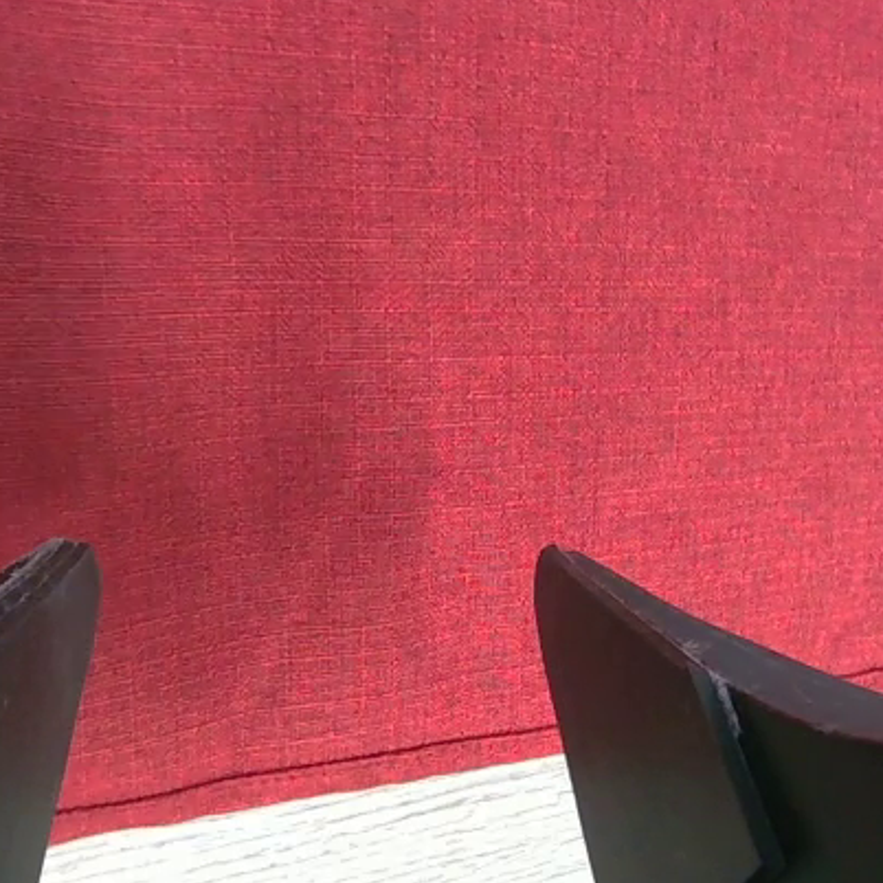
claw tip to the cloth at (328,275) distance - 7 cm
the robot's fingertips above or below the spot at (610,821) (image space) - above
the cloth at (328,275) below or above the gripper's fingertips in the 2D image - above
